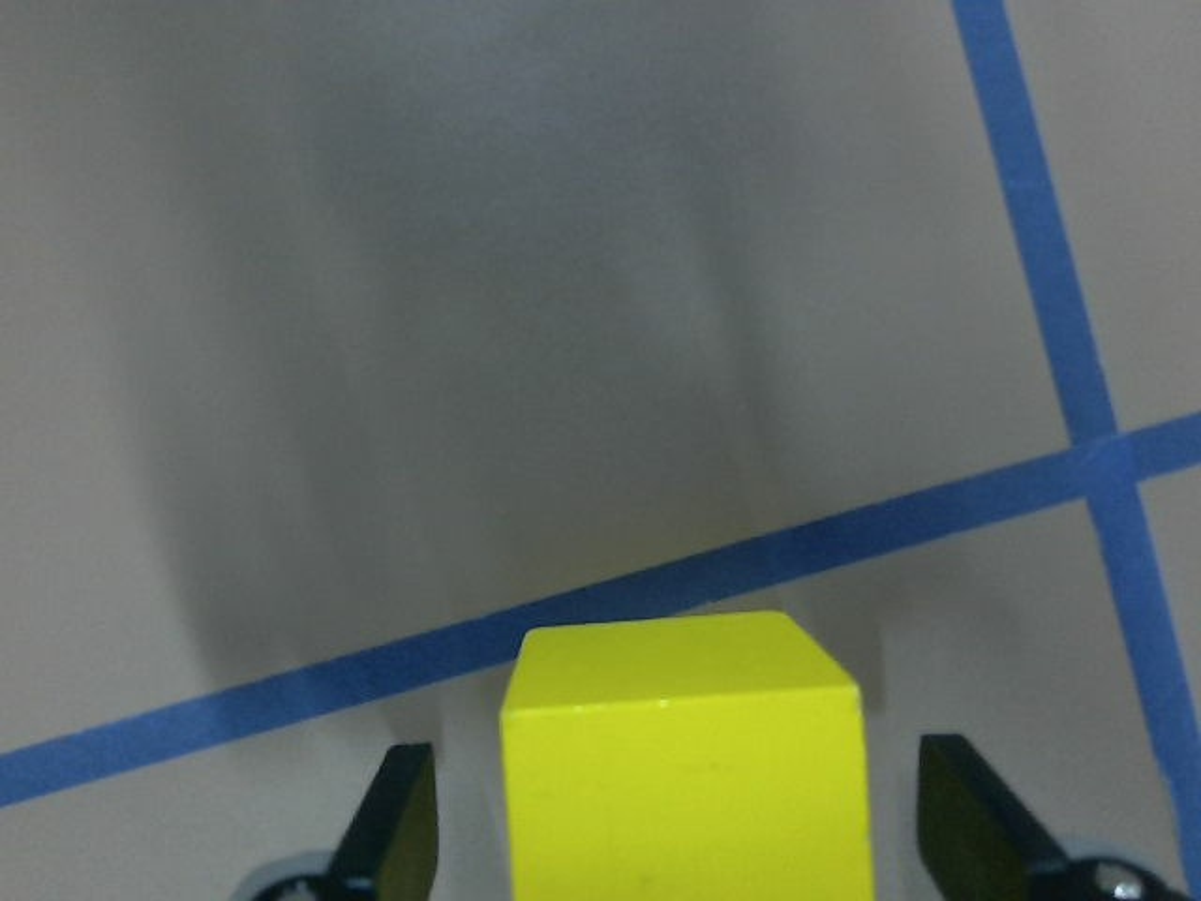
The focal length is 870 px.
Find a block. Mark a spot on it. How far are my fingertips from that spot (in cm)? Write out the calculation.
Where the fingertips would meet: at (673, 766), depth ≈ 16.0 cm
Block: at (685, 759), depth ≈ 11.8 cm
Ahead = object depth − fingertip depth = 11.8 − 16.0 = -4.2 cm
Right of the fingertips ≈ -0.1 cm
Down from the fingertips ≈ -1.6 cm
Total distance = √(ahead² + right² + down²) = √((-4.2)² + (-0.1)² + (-1.6)²) = 4.5 cm
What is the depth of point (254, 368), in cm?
16.6
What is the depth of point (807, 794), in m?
0.119
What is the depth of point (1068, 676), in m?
0.169
